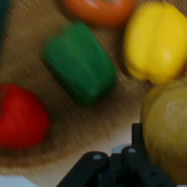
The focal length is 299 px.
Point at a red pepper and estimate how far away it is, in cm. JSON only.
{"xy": [10, 116], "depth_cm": 31.2}
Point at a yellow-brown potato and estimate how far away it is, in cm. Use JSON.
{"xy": [182, 134], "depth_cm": 15.7}
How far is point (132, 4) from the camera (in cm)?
35.7
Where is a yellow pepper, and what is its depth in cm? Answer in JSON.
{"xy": [160, 39], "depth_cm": 33.5}
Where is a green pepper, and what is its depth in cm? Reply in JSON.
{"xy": [79, 68], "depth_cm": 33.0}
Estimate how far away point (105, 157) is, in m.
0.145
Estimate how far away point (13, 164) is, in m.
0.316
